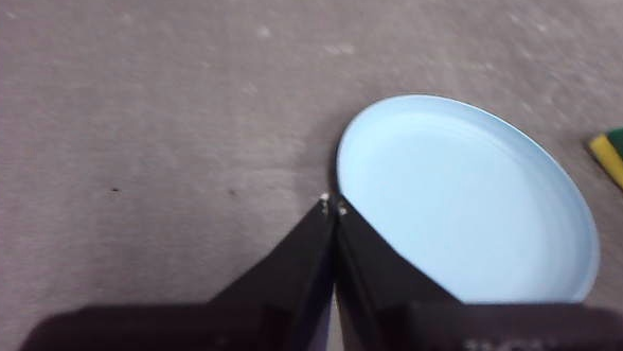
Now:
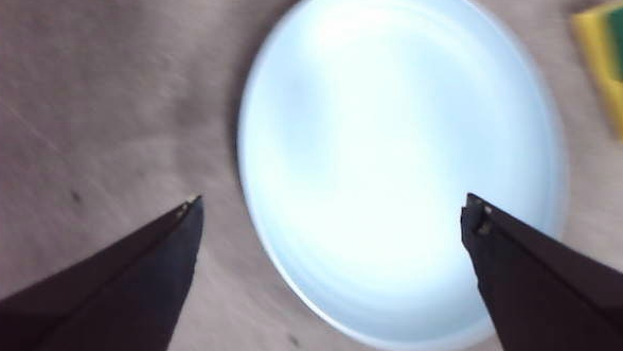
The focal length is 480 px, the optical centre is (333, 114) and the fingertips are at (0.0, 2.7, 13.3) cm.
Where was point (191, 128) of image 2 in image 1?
[304, 169]
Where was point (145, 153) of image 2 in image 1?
[276, 176]
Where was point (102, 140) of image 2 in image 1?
[250, 166]
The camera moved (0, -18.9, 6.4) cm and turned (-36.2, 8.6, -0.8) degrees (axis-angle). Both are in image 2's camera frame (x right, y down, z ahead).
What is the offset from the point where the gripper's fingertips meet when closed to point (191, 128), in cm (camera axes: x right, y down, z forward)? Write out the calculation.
Match in image 1: (304, 169)
Lens distortion: small
With the camera's turn undone = (304, 169) rotated by (36.2, -8.6, 0.8) degrees = (220, -164)
Shift in y = -164 - 128 = -292 px
Pixels from centre = -164 - 114 = -278 px
Depth = (focal length * move down - pixels from centre * move ahead) / shift = (480 * (-18.9) - (-278) * 6.4) / (-292) = (-9072 - (-1779.2)) / (-292) = -7292.8 / (-292) = 25.0 cm
Right of the camera = (x - centre x) * depth / focal length = (191 - 333) * 25.0 / 480 = -7.4 cm
Down from the camera = (y - centre y) * depth / focal length = (128 - 114) * 25.0 / 480 = 0.7 cm
From the fingertips = (right, down, depth) - fingertips = (-7.4, 0.7, 25.0) - (0.0, 2.7, 13.3) = (-7.4, -2.0, 11.7) cm
Between the fingers? no
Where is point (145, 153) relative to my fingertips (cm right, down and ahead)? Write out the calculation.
Match in image 1: (276, 176)
Lens distortion: small
With the camera's turn undone = (276, 176) rotated by (36.2, -8.6, 0.8) degrees = (187, -156)
Shift in y = -156 - 153 = -309 px
Pixels from centre = -156 - 114 = -270 px
Depth = (focal length * move down - pixels from centre * move ahead) / shift = (480 * (-18.9) - (-270) * 6.4) / (-309) = (-9072 - (-1728)) / (-309) = -7344 / (-309) = 23.8 cm
Right of the camera = (x - centre x) * depth / focal length = (145 - 333) * 23.8 / 480 = -9.3 cm
Down from the camera = (y - centre y) * depth / focal length = (153 - 114) * 23.8 / 480 = 1.9 cm
From the fingertips = (right, down, depth) - fingertips = (-9.3, 1.9, 23.8) - (0.0, 2.7, 13.3) = (-9.3, -0.8, 10.5) cm
Between the fingers? no
